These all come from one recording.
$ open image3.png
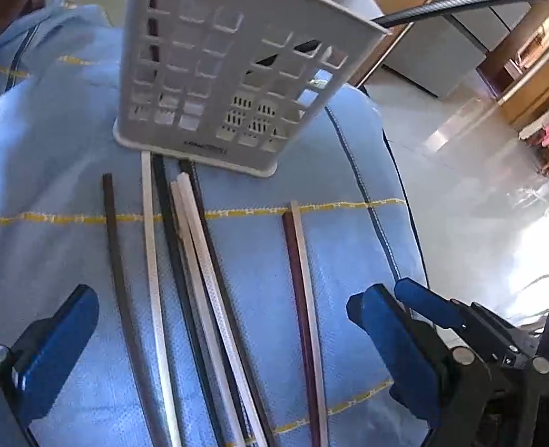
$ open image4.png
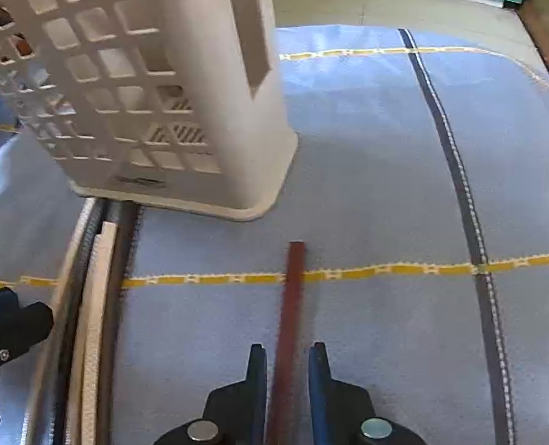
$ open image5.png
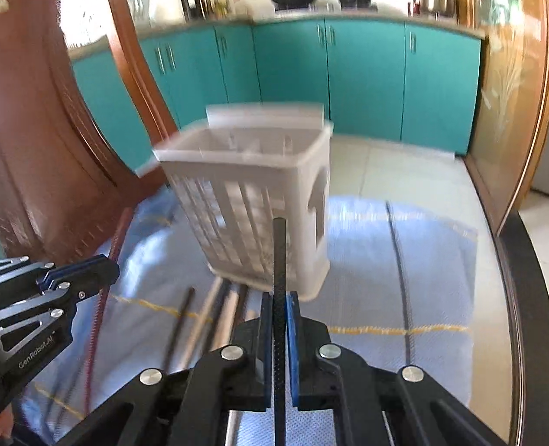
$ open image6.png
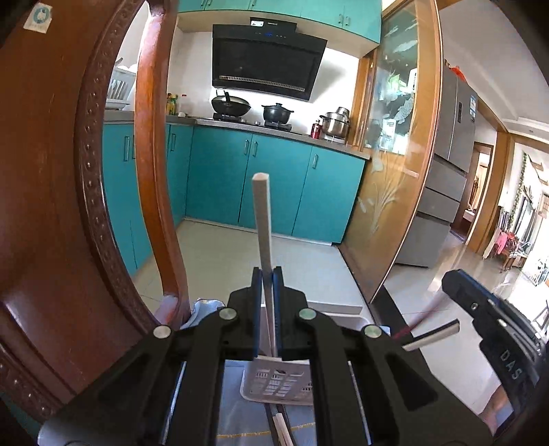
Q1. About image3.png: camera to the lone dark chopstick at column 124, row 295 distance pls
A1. The lone dark chopstick at column 124, row 295 sits about 0.177 m away.

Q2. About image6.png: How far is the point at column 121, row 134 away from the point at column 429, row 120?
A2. About 1.337 m.

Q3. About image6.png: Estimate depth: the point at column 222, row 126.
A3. Its depth is about 1.295 m.

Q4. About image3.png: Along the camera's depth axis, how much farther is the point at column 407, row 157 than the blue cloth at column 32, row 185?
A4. The point at column 407, row 157 is farther by 1.169 m.

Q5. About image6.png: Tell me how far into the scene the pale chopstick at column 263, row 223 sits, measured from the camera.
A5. Roughly 0.100 m.

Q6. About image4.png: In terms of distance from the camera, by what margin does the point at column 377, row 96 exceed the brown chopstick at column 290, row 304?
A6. 0.058 m more distance.

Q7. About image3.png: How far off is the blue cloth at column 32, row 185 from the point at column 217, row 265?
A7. Approximately 0.137 m.

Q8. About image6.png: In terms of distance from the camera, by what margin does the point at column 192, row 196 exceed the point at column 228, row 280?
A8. Around 0.393 m deeper.

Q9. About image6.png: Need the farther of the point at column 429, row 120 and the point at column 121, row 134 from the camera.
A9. That's the point at column 429, row 120.

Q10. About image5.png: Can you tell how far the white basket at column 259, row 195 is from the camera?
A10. Approximately 0.185 m.

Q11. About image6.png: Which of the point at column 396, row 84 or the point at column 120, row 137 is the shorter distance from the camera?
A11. The point at column 120, row 137 is nearer the lens.

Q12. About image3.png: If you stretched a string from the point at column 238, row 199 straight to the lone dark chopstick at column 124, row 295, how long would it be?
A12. Straight line: 0.110 m.

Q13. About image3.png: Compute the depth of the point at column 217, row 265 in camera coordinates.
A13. Estimated at 0.213 m.

